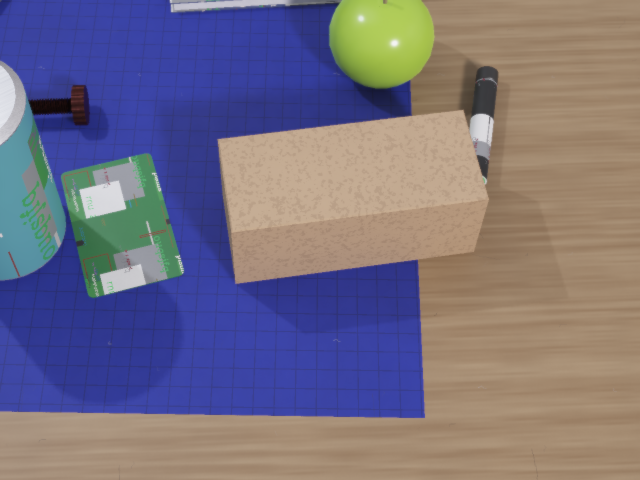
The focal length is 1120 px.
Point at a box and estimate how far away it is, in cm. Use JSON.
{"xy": [351, 195], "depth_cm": 58.7}
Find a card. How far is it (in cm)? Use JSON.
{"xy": [121, 225], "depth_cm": 64.0}
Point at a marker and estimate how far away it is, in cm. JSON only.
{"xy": [483, 115], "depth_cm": 67.1}
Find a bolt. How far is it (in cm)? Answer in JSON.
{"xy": [66, 105], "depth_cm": 66.4}
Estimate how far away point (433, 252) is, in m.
0.630
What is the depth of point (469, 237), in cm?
62.1
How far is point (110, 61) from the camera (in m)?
0.701
